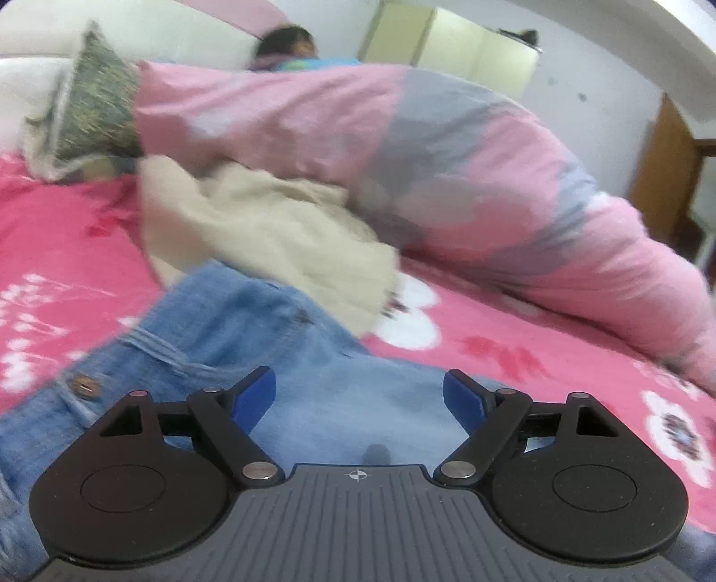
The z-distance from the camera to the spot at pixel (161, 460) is 5.7 centimetres.
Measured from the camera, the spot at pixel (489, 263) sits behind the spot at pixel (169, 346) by 33.2 centimetres.
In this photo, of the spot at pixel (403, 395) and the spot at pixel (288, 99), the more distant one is the spot at pixel (288, 99).
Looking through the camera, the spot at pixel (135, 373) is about 15.6 centimetres away.
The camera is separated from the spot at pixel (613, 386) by 40.0 centimetres.
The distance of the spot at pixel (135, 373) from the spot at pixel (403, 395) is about 17.4 centimetres.
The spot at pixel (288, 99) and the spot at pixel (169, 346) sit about 32.1 centimetres from each other.
